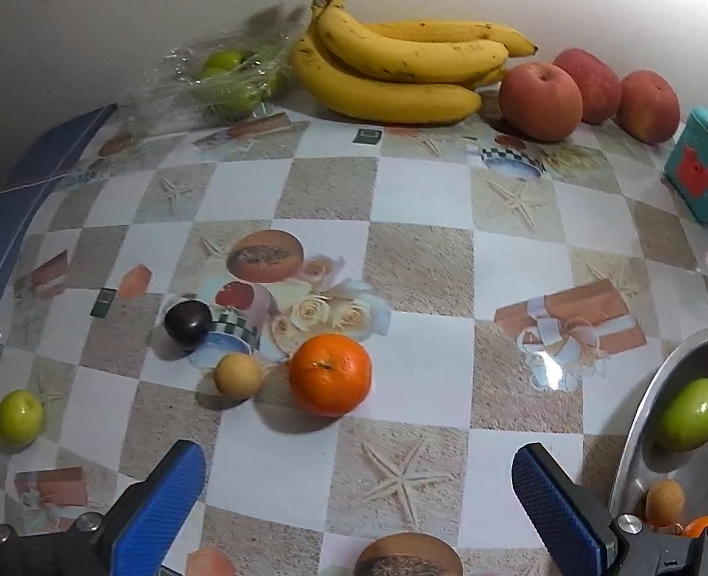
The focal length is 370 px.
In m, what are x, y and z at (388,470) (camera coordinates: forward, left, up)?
(0.166, -0.017, -0.089)

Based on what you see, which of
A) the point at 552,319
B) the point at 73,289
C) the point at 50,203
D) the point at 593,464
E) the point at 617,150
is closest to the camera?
the point at 593,464

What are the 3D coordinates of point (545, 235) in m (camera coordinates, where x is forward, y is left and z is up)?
(0.224, -0.127, 0.038)

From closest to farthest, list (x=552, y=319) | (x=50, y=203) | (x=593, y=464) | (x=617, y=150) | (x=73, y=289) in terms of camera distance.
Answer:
1. (x=593, y=464)
2. (x=552, y=319)
3. (x=73, y=289)
4. (x=617, y=150)
5. (x=50, y=203)

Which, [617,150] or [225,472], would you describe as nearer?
[225,472]

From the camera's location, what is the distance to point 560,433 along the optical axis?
163mm

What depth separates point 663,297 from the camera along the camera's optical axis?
191mm

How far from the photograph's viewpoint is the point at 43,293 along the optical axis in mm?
253

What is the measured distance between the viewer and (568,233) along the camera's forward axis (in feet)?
0.730

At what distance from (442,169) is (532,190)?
0.221ft

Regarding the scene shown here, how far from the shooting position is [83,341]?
22.2 cm

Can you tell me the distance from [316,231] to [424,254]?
0.234 ft

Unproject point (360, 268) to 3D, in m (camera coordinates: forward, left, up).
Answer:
(0.224, -0.004, 0.012)

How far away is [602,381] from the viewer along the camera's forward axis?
0.173m

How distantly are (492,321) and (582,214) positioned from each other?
0.391 ft

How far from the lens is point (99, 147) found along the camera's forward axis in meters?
0.360

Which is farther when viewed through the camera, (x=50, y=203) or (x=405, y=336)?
(x=50, y=203)

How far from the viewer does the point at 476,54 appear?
0.245 metres

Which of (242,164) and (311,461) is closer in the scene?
(311,461)

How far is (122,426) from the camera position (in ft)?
0.617

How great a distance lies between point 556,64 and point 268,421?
15.45 inches

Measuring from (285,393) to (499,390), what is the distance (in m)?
0.114

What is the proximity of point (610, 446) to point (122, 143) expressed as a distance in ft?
1.715
